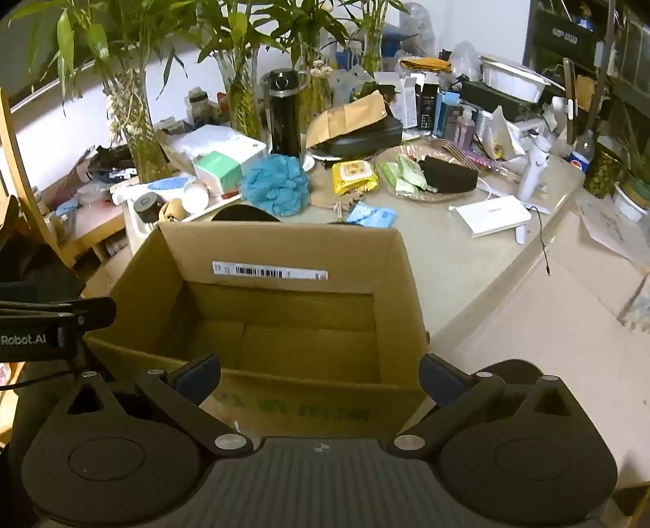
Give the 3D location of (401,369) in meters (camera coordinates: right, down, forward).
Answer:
(0.061, 0.066, 0.220)

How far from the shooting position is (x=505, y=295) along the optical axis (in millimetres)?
524

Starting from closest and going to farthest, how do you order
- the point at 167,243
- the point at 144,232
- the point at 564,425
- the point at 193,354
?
the point at 564,425
the point at 167,243
the point at 193,354
the point at 144,232

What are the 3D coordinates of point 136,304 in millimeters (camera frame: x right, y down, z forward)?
(-183, 22, 261)

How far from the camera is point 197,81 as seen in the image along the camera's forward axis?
2.982 feet

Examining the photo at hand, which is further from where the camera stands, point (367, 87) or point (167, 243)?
point (367, 87)

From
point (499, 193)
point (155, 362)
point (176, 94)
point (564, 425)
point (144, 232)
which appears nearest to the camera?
point (564, 425)

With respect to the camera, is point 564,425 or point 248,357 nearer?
point 564,425

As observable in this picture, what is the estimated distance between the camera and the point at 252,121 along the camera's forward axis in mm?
659

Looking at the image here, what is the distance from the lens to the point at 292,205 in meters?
0.537

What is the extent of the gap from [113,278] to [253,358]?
2.571 feet

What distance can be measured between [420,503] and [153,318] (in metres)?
0.317

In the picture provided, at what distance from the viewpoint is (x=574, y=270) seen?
3.346ft

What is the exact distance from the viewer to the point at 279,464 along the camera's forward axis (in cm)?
5.0

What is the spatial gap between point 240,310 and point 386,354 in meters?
0.197

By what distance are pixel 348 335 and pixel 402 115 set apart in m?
0.721

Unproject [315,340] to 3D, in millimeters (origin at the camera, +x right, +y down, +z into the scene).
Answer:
(-7, 74, 379)

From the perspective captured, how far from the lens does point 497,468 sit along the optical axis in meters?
0.044

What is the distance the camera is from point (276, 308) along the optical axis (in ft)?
1.202

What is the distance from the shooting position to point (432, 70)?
81.0cm

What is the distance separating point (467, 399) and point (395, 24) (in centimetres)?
163.3

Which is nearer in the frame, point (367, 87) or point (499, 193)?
point (499, 193)

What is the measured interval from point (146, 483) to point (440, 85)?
1001 millimetres
